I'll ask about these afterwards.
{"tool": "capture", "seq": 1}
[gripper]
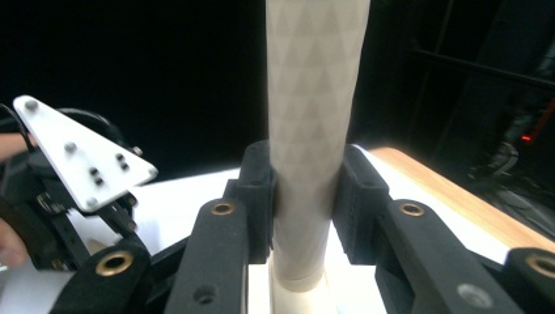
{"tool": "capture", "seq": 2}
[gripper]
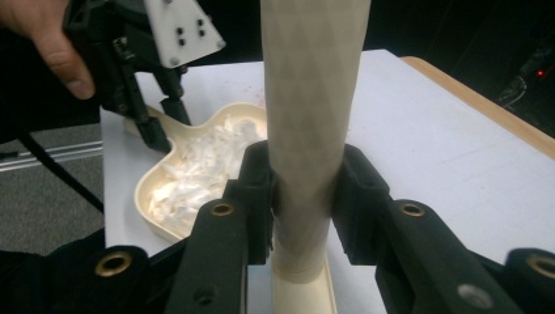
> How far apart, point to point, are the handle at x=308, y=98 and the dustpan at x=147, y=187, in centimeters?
Around 21.2 cm.
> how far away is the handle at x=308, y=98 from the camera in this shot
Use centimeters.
Somewhere near 7.0 cm.
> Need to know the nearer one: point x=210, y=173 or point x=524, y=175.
Point x=210, y=173, I think.
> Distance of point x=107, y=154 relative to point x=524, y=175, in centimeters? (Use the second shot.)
Roughly 45.2 cm.
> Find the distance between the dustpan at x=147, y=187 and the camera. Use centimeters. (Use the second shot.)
It's roughly 24.1 cm from the lens.
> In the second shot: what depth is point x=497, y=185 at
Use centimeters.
30.9 cm or so.
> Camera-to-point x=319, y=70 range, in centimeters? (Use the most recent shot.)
The camera is 6.6 cm from point x=319, y=70.
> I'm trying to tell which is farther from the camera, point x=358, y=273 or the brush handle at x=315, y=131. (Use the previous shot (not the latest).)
Point x=358, y=273 is more distant.
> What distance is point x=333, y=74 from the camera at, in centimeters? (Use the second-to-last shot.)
Its depth is about 6.8 cm.
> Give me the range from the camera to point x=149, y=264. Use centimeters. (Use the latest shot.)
It's roughly 6.1 cm from the lens.
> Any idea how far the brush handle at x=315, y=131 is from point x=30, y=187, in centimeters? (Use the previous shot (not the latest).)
The distance is about 21.8 cm.
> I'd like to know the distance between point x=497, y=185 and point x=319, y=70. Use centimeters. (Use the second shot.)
roughly 33.9 cm
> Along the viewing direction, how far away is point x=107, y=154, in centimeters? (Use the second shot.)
Estimated at 27.4 cm.
